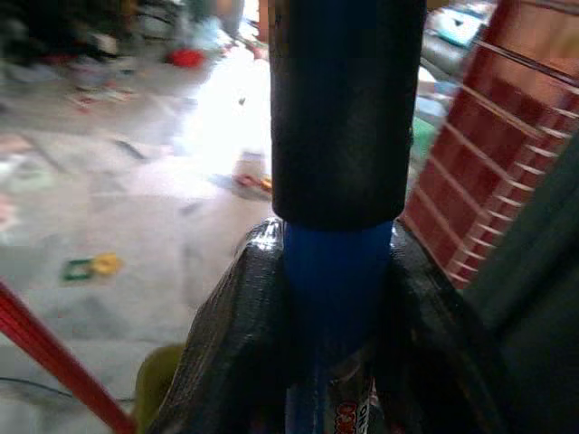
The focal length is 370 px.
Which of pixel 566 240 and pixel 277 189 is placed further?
pixel 566 240

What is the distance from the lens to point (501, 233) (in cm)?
41.4

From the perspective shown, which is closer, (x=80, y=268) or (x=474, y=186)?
(x=474, y=186)

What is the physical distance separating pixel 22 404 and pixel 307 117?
3.305 ft

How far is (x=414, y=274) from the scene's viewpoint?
66 millimetres

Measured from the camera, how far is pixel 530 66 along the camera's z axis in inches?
14.35

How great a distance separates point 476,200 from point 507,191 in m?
0.044

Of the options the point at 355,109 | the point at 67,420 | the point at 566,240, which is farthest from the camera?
the point at 67,420

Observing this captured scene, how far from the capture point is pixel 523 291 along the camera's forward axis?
473 mm

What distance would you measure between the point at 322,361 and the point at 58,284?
1.131m

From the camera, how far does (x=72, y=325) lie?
0.904 metres

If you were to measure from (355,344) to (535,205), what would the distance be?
40.1 centimetres

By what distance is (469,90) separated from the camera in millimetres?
453

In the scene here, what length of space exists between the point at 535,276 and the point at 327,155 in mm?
504

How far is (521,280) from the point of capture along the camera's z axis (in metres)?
0.461

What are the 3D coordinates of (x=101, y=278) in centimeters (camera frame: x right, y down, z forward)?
(-53.0, 18.6, 103.6)

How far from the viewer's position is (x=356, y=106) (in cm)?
5.6

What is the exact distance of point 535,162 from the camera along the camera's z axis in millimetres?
358

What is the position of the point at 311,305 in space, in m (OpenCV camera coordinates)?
(0.004, 0.017, 0.066)

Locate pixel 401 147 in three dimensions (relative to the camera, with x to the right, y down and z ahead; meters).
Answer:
(0.018, -0.011, 0.061)

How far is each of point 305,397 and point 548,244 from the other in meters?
0.449

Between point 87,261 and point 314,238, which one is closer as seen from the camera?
point 314,238

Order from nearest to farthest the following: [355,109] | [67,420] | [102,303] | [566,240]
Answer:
[355,109] → [566,240] → [67,420] → [102,303]
